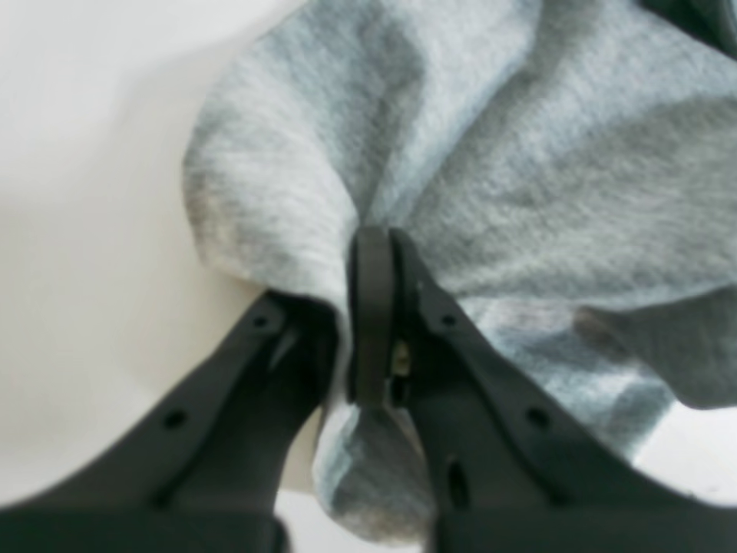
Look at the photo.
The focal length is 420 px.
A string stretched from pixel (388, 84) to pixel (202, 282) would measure 0.077 metres.
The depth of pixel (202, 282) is 0.120 metres.
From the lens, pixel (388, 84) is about 0.117 metres away.
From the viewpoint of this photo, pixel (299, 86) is 0.114 metres away.
